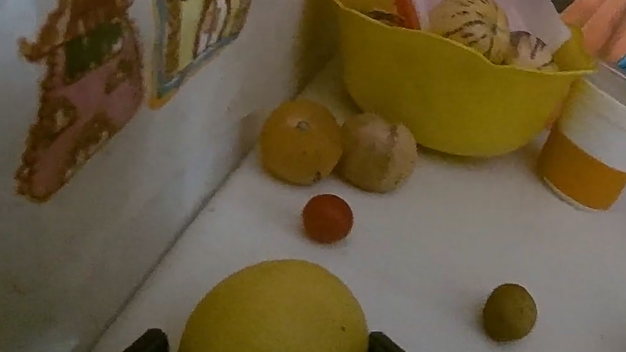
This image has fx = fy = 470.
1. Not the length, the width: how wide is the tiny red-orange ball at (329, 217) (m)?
0.025
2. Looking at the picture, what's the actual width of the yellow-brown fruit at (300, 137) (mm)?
45
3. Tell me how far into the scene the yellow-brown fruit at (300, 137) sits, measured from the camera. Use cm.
24.7
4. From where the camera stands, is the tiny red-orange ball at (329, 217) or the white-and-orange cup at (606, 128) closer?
tiny red-orange ball
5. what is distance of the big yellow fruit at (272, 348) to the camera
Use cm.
12.1
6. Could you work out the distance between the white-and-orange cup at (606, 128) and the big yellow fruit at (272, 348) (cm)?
29.8
